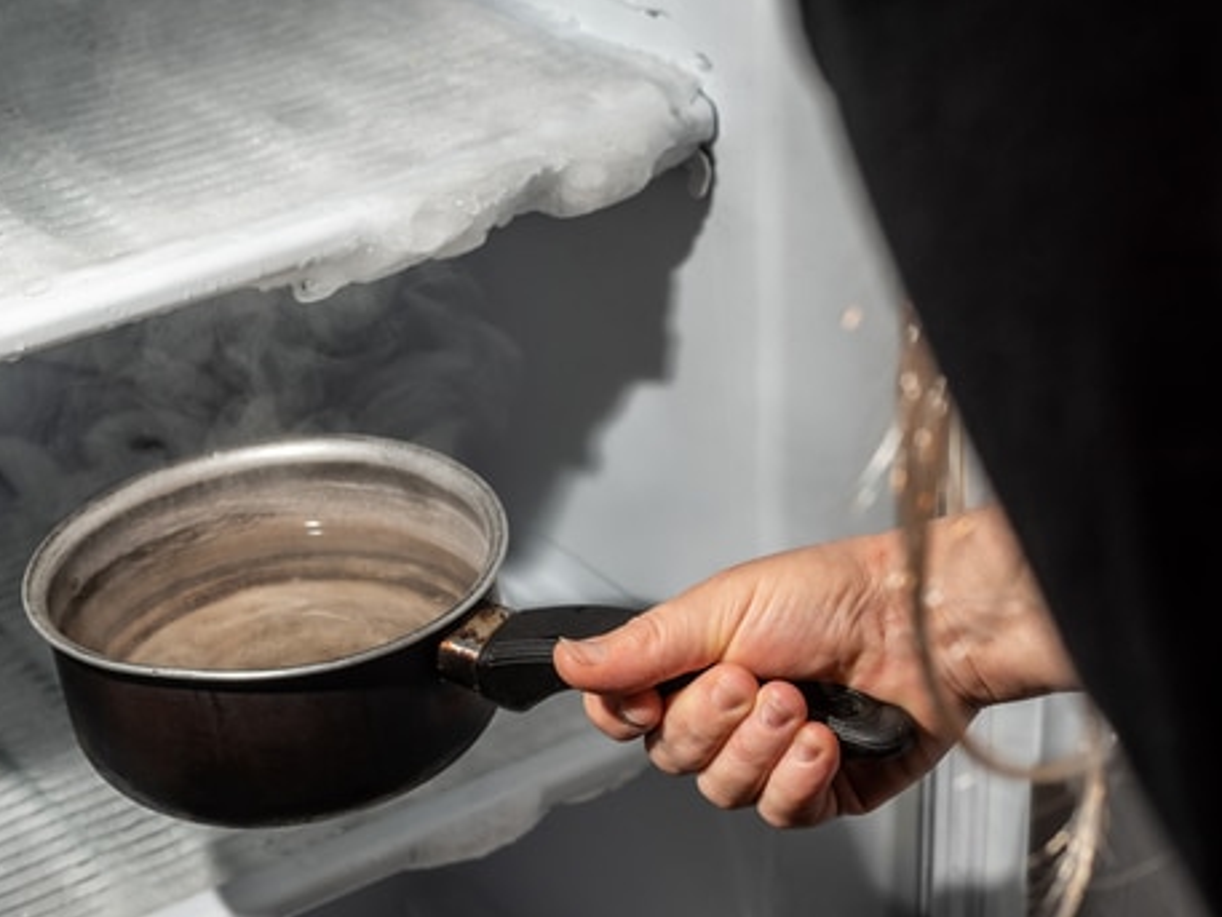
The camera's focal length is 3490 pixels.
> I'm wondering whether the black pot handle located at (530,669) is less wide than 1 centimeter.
no
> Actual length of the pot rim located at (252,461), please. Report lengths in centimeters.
16.3 centimeters
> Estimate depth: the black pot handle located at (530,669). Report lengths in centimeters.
106.1 centimeters
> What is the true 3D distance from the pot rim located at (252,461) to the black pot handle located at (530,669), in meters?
0.170 meters
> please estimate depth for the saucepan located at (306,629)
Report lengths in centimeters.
118.7 centimeters
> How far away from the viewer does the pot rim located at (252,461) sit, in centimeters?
119.0 centimeters
